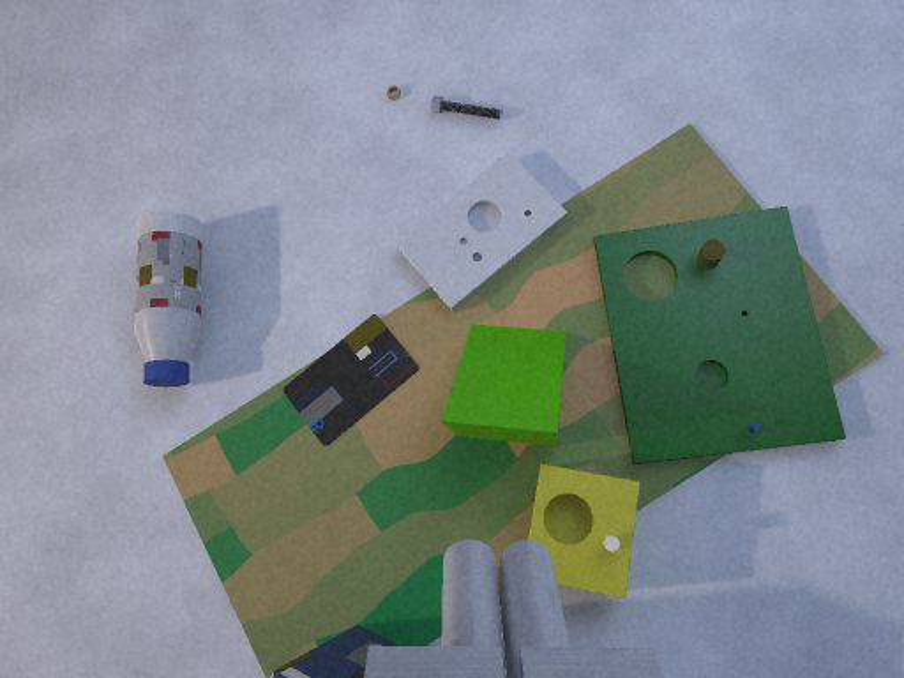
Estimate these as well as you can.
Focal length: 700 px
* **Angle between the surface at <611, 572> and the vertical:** 90°
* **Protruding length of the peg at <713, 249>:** 0.02 m
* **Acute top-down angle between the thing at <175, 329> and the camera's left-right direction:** 86°
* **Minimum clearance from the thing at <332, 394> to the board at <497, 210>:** 0.04 m
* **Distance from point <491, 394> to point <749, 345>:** 0.17 m
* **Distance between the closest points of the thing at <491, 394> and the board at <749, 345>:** 0.03 m
